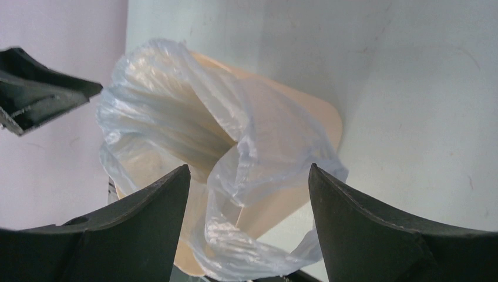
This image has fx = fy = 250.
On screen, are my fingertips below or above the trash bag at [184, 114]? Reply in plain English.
In the picture, the fingertips are below the trash bag at [184, 114].
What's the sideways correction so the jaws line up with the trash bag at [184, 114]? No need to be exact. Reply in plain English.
To be in line with the trash bag at [184, 114], the fingertips should slide 81 millimeters to the left.
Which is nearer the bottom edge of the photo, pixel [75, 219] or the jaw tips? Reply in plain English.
Pixel [75, 219] is nearer the bottom of the photo than the jaw tips.
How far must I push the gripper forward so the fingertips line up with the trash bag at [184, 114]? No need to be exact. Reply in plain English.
Looking down the gripper's axis, the fingertips are behind the trash bag at [184, 114] by 142 millimeters.
